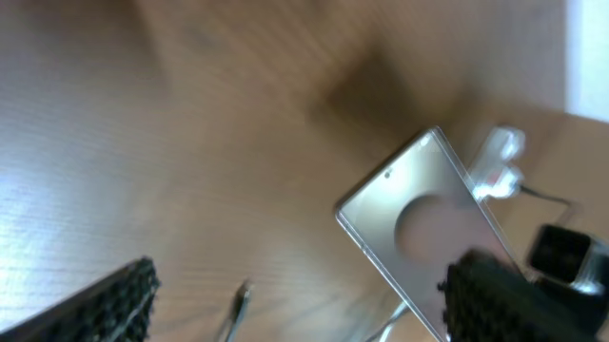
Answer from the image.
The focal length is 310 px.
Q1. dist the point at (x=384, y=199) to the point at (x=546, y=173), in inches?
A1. Approx. 34.0 in.

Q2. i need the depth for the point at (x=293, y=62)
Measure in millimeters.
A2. Approx. 208 mm.

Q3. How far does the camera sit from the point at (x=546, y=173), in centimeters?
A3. Approx. 80.6 cm.

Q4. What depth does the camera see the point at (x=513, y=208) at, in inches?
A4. Approx. 32.5 in.

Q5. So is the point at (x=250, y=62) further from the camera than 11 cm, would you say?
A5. Yes.

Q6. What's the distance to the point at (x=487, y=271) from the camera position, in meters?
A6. Approx. 0.194 m.

